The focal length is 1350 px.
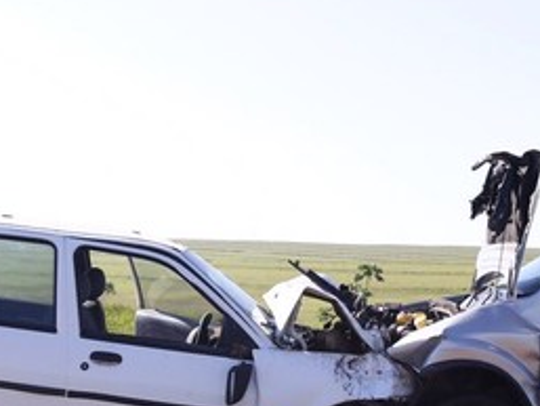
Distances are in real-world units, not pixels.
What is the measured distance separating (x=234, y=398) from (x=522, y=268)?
2.37 m

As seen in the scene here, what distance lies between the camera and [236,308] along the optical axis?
8458 mm

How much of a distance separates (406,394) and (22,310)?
2428 mm

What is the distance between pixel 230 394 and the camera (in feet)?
26.7

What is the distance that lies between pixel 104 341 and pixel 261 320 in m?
1.01

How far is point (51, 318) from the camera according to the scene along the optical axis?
8357mm

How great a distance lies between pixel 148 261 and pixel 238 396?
3.58 feet

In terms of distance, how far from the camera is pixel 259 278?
76.7 metres

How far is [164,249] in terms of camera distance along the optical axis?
8566 millimetres

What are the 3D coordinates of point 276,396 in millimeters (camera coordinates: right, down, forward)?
(36, 1172, 8165)

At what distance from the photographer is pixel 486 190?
32.6ft

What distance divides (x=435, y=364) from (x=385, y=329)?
0.93 m

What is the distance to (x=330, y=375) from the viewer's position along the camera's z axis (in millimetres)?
8228

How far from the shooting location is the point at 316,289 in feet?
28.3

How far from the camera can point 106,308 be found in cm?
847

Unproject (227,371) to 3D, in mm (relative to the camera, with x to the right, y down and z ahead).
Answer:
(-257, 1025, 8237)

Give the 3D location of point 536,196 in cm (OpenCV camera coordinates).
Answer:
(182, -5, 918)
